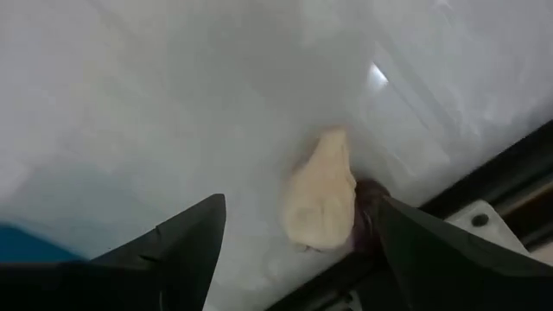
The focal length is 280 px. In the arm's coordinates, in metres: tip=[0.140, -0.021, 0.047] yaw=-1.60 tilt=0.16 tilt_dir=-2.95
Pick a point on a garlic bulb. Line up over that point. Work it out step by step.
Garlic bulb: at (321, 192)
Going straight down, the gripper lands at: (294, 139)
Gap right in the picture ≈ 0.014 m
Gap up in the picture ≈ -0.023 m
Picture right, in the arm's axes = (cos(yaw), sin(yaw)) = (cos(-1.60), sin(-1.60)) = (-0.029, -1.000)
Picture up, in the arm's axes = (-sin(yaw), cos(yaw)) = (1.000, -0.029)
Move = gap right × picture right + gap up × picture up = 0.014 × (-0.029, -1.000) + (-0.023) × (1.000, -0.029) = (-0.023, -0.013) m
Target = tip + move = (0.140, -0.021) + (-0.023, -0.013) = (0.117, -0.034) m
Length of the move = √((-0.023)² + (-0.013)²) = 0.026 m
Lined up before moving (within 0.02 m)? 0.026 ≥ 0.02, so no
